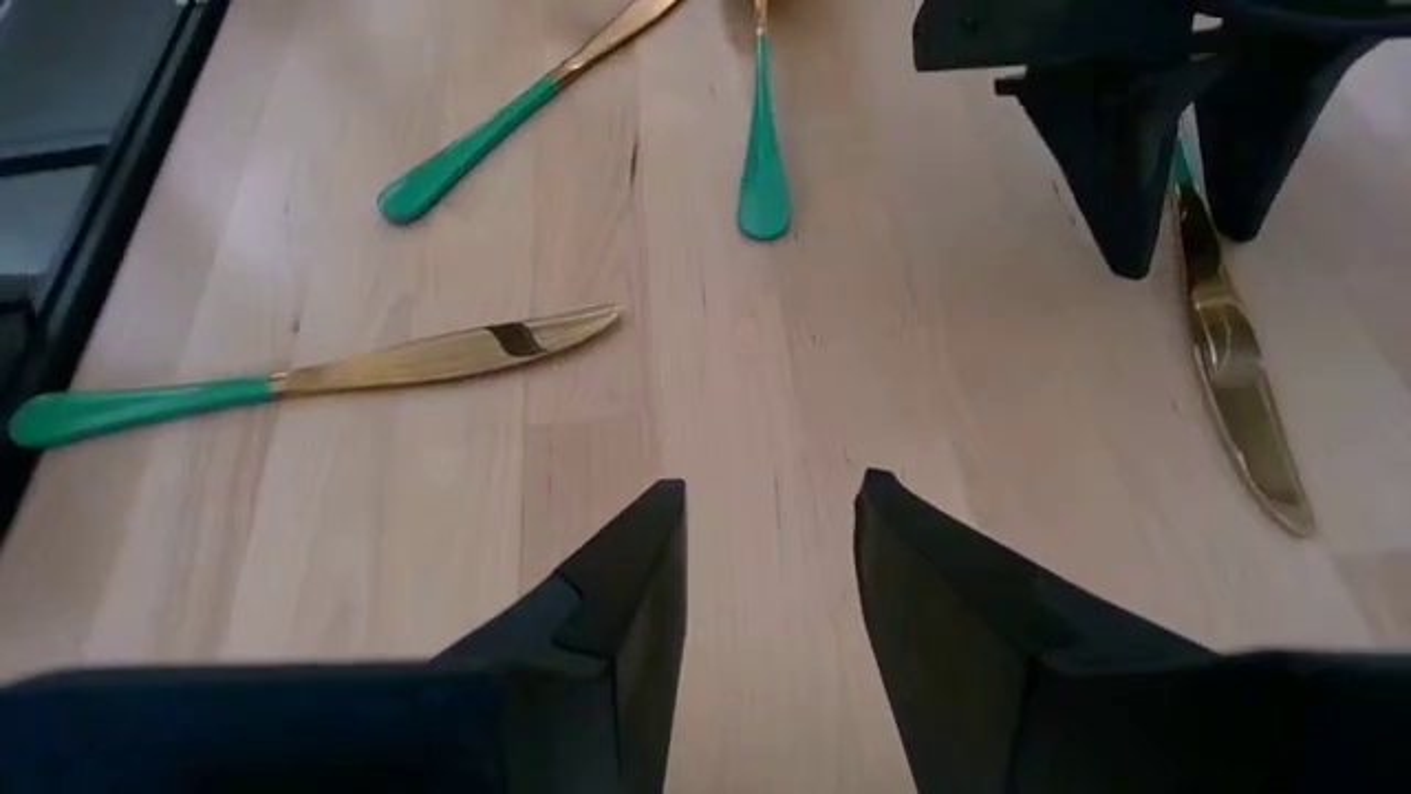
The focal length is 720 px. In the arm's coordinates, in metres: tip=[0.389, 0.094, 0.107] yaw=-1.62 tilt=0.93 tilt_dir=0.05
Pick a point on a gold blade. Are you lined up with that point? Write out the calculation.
Gold blade: at (453, 356)
Going straight down, the gripper lands at: (795, 671)
Error right in the image ~ -0.119 m
Error up in the image ~ 0.111 m
Image right, in the arm's axes = (cos(yaw), sin(yaw)) = (cos(-1.62), sin(-1.62)) = (-0.049, -0.999)
Image up, in the arm's axes = (-sin(yaw), cos(yaw)) = (0.999, -0.049)
Move = error right * image right + error up * image up = -0.119 * (-0.049, -0.999) + 0.111 * (0.999, -0.049) = (0.117, 0.113) m
New position = tip + move = (0.389, 0.094) + (0.117, 0.113) = (0.506, 0.207) m
Length of the move = sqrt(0.117**2 + 0.113**2) = 0.163 m
Lined up (within 0.02 m)? 0.163 >= 0.02, so no
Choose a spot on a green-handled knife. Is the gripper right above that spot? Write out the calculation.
Green-handled knife: at (67, 417)
Going straight down, the gripper lands at: (795, 671)
Error right in the image ~ -0.262 m
Error up in the image ~ 0.090 m
Image right, in the arm's axes = (cos(yaw), sin(yaw)) = (cos(-1.62), sin(-1.62)) = (-0.049, -0.999)
Image up, in the arm's axes = (-sin(yaw), cos(yaw)) = (0.999, -0.049)
Move = error right * image right + error up * image up = -0.262 * (-0.049, -0.999) + 0.090 * (0.999, -0.049) = (0.103, 0.257) m
New position = tip + move = (0.389, 0.094) + (0.103, 0.257) = (0.492, 0.351) m
Length of the move = sqrt(0.103**2 + 0.257**2) = 0.277 m
Lined up (within 0.02 m)? 0.277 >= 0.02, so no
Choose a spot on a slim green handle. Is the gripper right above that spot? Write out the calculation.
Slim green handle: at (408, 197)
Going straight down, the gripper lands at: (795, 671)
Error right in the image ~ -0.152 m
Error up in the image ~ 0.192 m
Image right, in the arm's axes = (cos(yaw), sin(yaw)) = (cos(-1.62), sin(-1.62)) = (-0.049, -0.999)
Image up, in the arm's axes = (-sin(yaw), cos(yaw)) = (0.999, -0.049)
Move = error right * image right + error up * image up = -0.152 * (-0.049, -0.999) + 0.192 * (0.999, -0.049) = (0.199, 0.142) m
New position = tip + move = (0.389, 0.094) + (0.199, 0.142) = (0.588, 0.236) m
Length of the move = sqrt(0.199**2 + 0.142**2) = 0.244 m
Lined up (within 0.02 m)? 0.244 >= 0.02, so no
